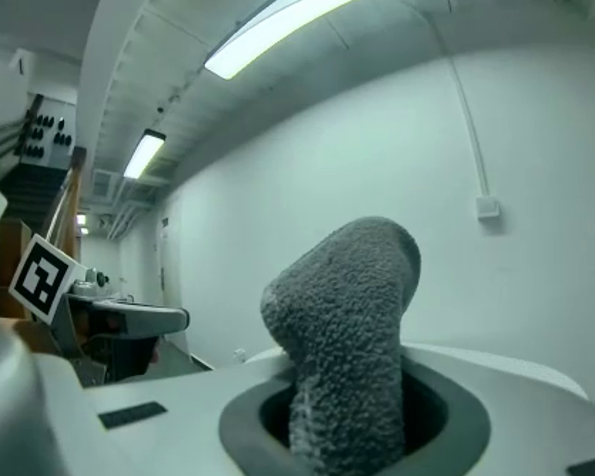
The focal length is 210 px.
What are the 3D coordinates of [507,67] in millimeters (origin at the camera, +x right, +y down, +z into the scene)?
(906, -830, 527)

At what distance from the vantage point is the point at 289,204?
4.513 feet

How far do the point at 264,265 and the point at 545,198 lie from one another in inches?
63.56

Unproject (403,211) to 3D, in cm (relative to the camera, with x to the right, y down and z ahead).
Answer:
(47.5, -12.3, 88.6)

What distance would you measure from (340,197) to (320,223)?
0.608 feet

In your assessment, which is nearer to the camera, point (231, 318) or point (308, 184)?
point (308, 184)

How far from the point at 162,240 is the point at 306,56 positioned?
3142mm

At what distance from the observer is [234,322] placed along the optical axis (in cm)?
180.3

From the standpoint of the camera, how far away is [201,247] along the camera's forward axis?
7.314 feet

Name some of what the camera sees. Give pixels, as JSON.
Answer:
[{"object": "cloth", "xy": [339, 305]}]

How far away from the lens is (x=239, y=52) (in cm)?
94.2

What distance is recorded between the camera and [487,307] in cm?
61.8

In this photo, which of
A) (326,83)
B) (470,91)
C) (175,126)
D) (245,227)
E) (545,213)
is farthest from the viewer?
(175,126)

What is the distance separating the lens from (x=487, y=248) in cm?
63.3

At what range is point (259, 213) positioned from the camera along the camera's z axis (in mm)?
1580

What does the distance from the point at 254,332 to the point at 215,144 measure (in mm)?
1831

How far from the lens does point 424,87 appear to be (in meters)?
0.814

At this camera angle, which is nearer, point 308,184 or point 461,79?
point 461,79
